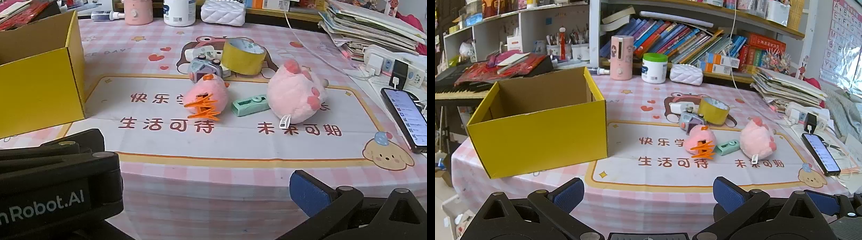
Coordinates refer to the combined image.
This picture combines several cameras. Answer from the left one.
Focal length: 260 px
Quick question, how long is the white pouch near [223, 11]? (in cm) No need to be exact. Spell it out.
twelve centimetres

What's the depth to the phone near [410, 120]? (in cm) No need to be exact. Spell it out.
thirty-six centimetres

Taking depth into account, what's the distance between the white pouch near [223, 11] and the phone near [410, 120]? (in cm) No need to be exact. Spell it out.
fifty-four centimetres

In terms of distance to the camera, which is greater: the power strip near [415, 76] or the white pouch near [223, 11]?
the white pouch

